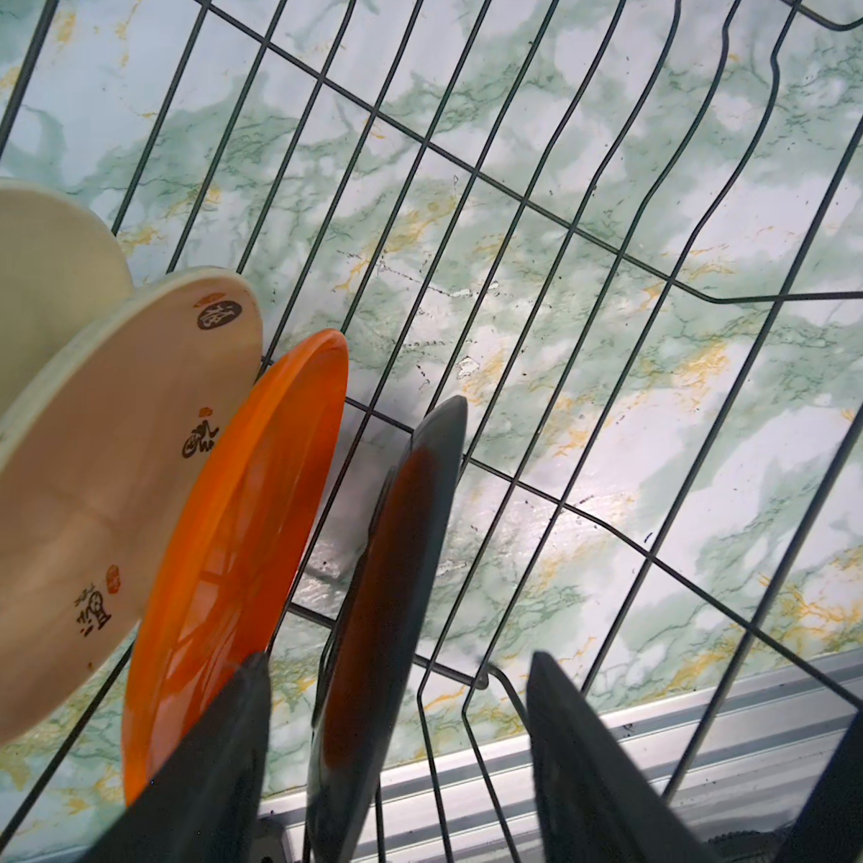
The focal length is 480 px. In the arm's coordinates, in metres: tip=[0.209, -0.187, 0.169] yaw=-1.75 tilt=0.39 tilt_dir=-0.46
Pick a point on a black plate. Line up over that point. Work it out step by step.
Black plate: pixel (386, 597)
Spot straight below the gripper: (383, 628)
Offset right in the picture: about 0.001 m
Offset up in the picture: about 0.004 m
Picture right, in the arm's axes = (cos(yaw), sin(yaw)) = (cos(-1.75), sin(-1.75)) = (-0.178, -0.984)
Picture up, in the arm's axes = (-sin(yaw), cos(yaw)) = (0.984, -0.178)
Move = offset right * picture right + offset up * picture up = 0.001 * (-0.178, -0.984) + 0.004 * (0.984, -0.178) = (0.004, -0.002) m
Target = tip + move = (0.209, -0.187) + (0.004, -0.002) = (0.213, -0.189) m
Distance to move = sqrt(0.004^2 + (-0.002)^2) = 0.004 m
Lined up before moving (within 0.02 m)? 0.004 < 0.02, so yes
